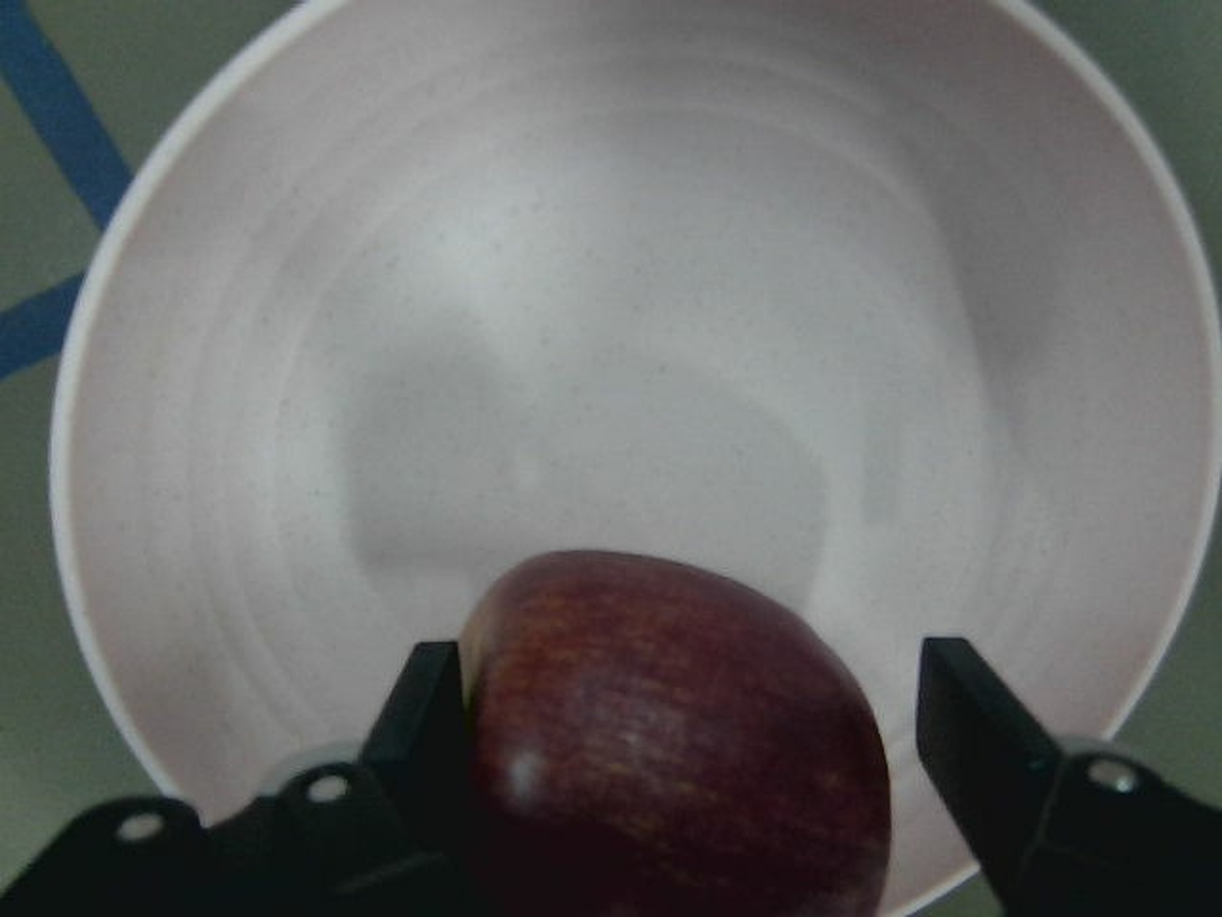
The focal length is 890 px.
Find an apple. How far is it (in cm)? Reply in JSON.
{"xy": [680, 759], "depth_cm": 12.9}
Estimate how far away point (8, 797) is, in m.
0.183
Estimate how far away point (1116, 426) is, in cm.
16.5
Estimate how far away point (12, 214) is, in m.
0.146
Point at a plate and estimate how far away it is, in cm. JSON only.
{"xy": [808, 300], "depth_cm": 16.4}
